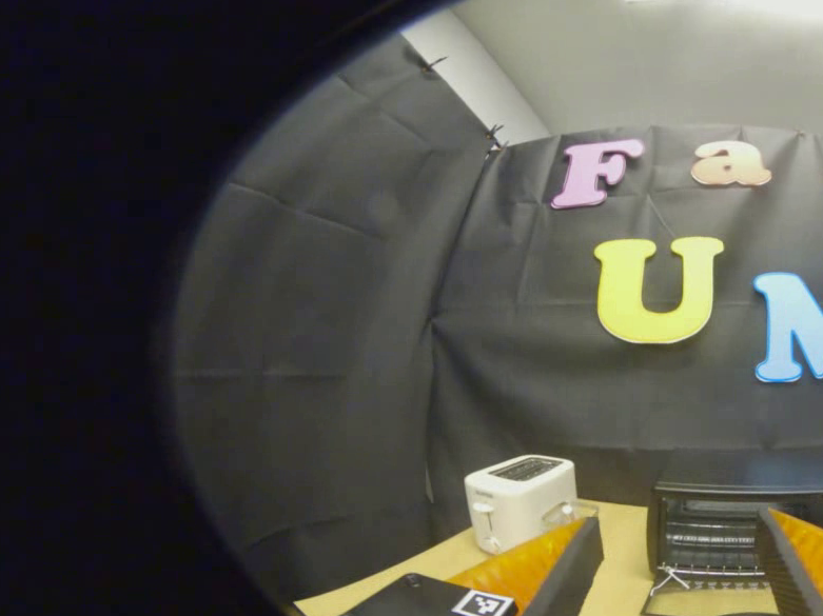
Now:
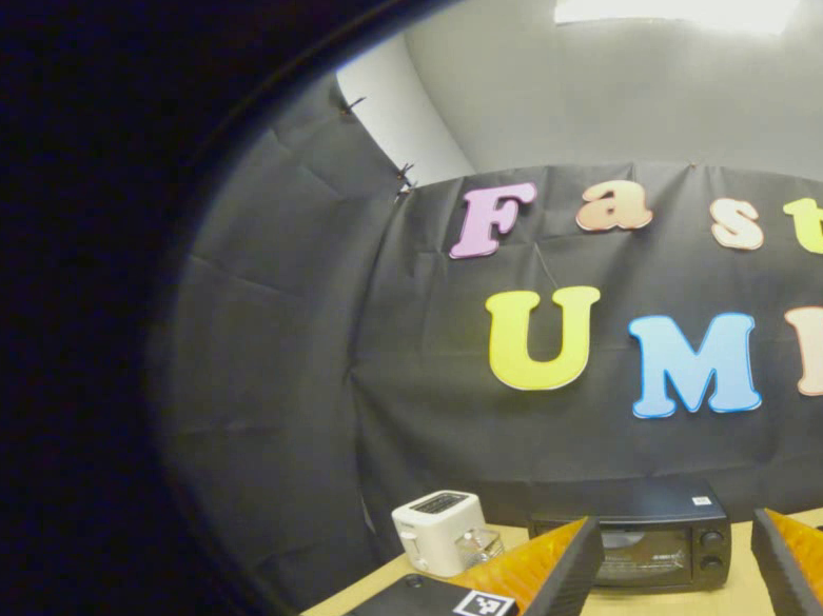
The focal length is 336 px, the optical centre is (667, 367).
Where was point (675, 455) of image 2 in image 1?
[798, 426]
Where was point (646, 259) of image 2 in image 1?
[767, 217]
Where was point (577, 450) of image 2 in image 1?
[693, 414]
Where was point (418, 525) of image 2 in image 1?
[499, 495]
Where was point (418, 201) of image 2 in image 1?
[512, 157]
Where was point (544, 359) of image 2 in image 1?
[661, 310]
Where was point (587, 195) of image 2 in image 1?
[700, 152]
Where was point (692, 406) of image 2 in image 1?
[819, 372]
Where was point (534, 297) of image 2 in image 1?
[650, 246]
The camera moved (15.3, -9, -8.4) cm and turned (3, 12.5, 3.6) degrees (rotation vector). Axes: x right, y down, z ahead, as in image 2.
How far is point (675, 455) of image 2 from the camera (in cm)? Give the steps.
In image 1: (798, 426)
Lens distortion: too large to triangulate
Estimated depth ≈ 97.8 cm
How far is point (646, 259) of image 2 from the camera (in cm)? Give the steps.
In image 1: (767, 217)
Lens distortion: too large to triangulate
Estimated depth ≈ 110.7 cm
